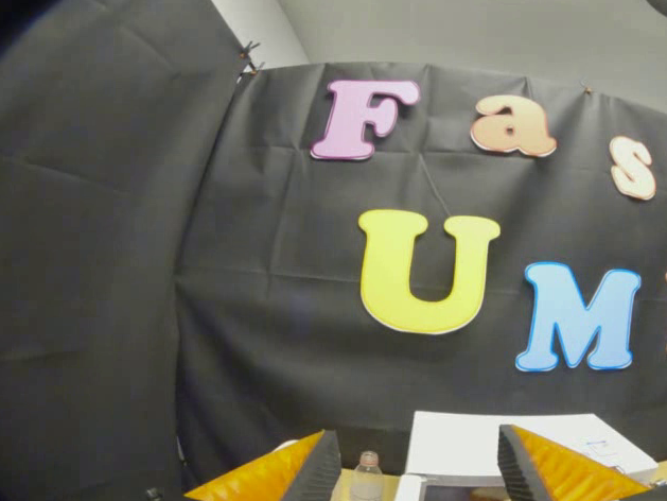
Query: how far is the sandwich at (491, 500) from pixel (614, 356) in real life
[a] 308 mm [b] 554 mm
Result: b
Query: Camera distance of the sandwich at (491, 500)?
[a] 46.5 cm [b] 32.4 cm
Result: a
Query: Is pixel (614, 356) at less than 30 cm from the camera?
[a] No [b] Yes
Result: a
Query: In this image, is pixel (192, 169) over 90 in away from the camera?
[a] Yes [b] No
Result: b
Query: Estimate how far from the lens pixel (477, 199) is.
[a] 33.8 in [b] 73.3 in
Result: a
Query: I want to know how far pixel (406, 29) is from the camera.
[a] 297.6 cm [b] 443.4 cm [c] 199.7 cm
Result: c
